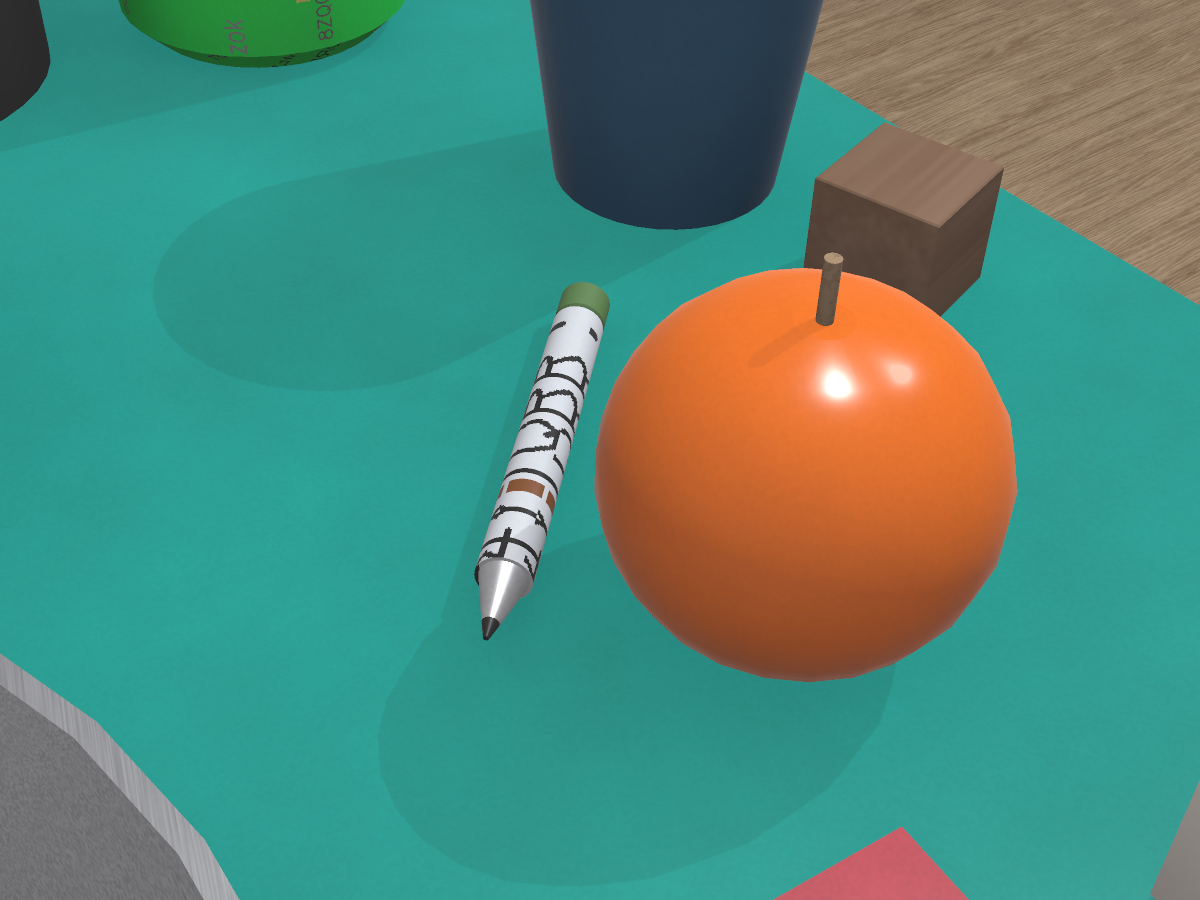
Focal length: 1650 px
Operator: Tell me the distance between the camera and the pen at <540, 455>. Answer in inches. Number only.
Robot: 10.6
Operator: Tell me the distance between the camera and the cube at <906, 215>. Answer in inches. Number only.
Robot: 11.7
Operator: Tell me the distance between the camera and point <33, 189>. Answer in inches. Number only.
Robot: 13.4
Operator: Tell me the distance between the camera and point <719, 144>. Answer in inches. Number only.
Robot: 12.6
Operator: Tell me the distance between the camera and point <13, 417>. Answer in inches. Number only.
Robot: 11.3
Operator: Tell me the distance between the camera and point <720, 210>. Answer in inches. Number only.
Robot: 13.2
